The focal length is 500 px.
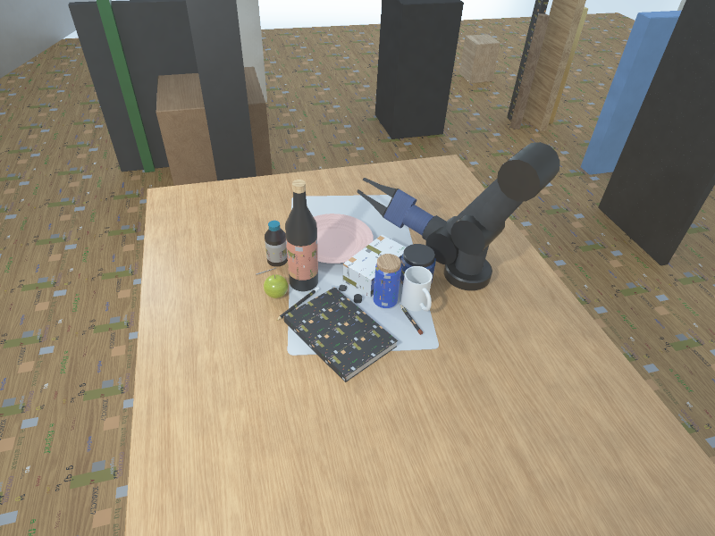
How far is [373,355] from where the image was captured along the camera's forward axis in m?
1.120

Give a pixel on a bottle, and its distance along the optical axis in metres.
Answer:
(275, 245), 1.313 metres

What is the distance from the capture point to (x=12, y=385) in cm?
186.6

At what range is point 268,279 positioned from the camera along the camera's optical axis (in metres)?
1.249

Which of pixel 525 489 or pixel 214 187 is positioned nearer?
pixel 525 489

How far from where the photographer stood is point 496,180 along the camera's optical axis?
44.81 inches

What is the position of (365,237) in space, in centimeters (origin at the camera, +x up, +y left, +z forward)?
(8.9, -2.2, 144.6)

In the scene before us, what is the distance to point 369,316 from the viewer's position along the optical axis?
1207 millimetres

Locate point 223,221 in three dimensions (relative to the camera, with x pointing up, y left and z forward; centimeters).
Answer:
(13.8, 40.0, 150.5)

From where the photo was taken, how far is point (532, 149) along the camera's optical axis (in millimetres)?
1065

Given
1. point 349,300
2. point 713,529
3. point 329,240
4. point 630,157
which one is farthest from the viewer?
point 630,157

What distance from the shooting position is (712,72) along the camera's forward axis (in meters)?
2.091

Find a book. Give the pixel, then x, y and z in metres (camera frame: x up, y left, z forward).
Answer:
[340, 333], at (-0.152, 0.038, 1.164)

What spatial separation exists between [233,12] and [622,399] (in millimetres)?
1742

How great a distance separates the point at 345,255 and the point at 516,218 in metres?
1.663

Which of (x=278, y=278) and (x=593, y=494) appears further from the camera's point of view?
(x=278, y=278)

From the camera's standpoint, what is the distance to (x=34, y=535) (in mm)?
1484

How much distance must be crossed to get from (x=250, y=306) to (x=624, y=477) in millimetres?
879

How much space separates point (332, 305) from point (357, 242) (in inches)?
10.79

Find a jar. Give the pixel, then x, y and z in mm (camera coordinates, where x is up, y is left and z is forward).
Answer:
[387,280], at (-31, -71, 1188)
